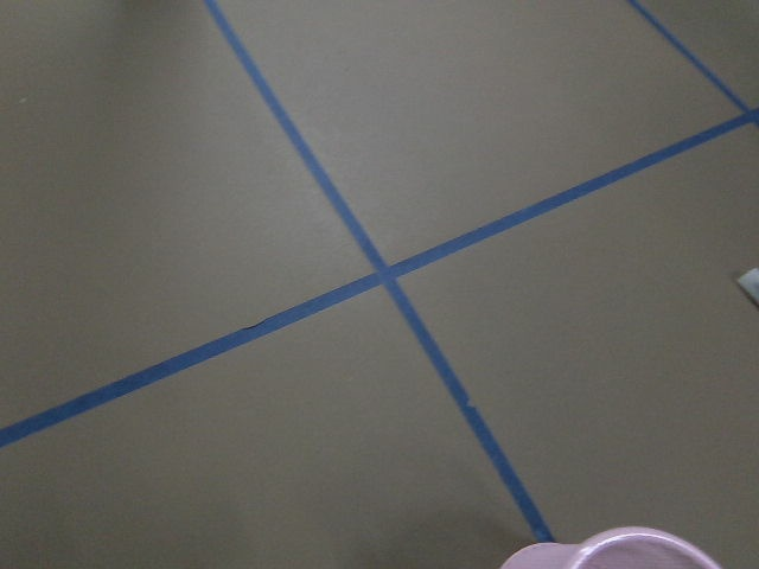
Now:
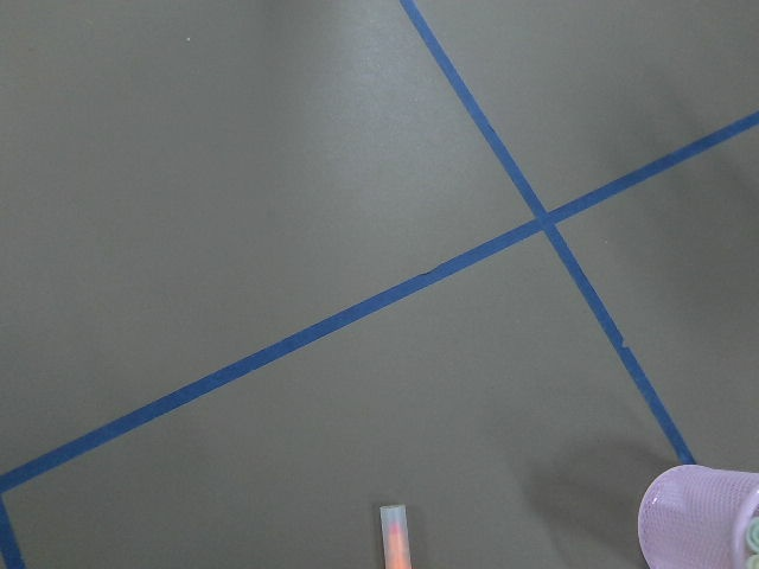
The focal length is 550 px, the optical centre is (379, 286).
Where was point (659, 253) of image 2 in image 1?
[507, 307]
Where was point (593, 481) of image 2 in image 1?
[432, 565]
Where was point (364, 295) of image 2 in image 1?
[177, 352]
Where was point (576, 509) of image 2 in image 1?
out of view
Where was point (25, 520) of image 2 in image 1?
out of view
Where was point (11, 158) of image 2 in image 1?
out of view
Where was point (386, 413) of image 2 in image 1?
[186, 487]
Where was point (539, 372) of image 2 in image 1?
[372, 436]
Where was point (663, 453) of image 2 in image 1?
[513, 527]
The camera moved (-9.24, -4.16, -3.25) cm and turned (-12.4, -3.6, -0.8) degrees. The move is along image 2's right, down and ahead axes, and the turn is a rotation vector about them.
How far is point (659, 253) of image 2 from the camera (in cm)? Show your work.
Match in image 1: (507, 307)
Lens distortion: small
Corrected for the turn = (507, 307) rotated by (12.4, 3.6, 0.8) degrees = (547, 188)
Disparity in x = 547 - 659 = -112 px
Pixels from centre = 547 - 379 = 168 px
Depth = (focal length * move right - pixels from centre * move ahead) / disparity = (550 * (-9.24) - 168 * (-3.25)) / (-112) = (-5082 - (-546)) / (-112) = -4536 / (-112) = 40.5 cm
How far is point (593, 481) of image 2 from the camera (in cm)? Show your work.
Match in image 1: (432, 565)
Lens distortion: small
Corrected for the turn = (432, 565) rotated by (12.4, 3.6, 0.8) degrees = (459, 431)
Disparity in x = 459 - 593 = -134 px
Pixels from centre = 459 - 379 = 80 px
Depth = (focal length * move right - pixels from centre * move ahead) / disparity = (550 * (-9.24) - 80 * (-3.25)) / (-134) = (-5082 - (-260)) / (-134) = -4822 / (-134) = 36.0 cm
